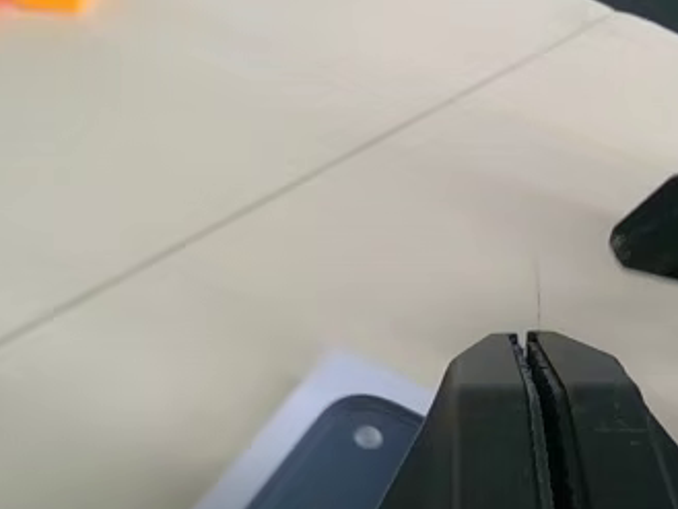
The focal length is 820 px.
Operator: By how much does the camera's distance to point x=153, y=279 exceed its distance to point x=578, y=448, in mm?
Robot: 207
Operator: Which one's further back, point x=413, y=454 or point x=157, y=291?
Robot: point x=157, y=291
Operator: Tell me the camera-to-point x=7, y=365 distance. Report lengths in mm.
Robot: 237
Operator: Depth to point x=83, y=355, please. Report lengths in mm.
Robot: 243
